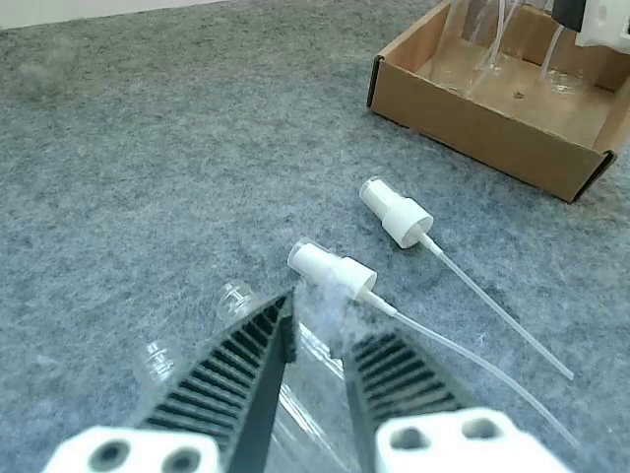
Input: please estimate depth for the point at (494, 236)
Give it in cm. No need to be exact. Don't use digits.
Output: twenty-five centimetres
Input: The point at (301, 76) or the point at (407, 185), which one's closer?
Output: the point at (407, 185)
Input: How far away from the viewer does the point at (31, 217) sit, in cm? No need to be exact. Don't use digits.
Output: twenty-four centimetres
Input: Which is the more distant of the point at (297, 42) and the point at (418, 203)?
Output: the point at (297, 42)
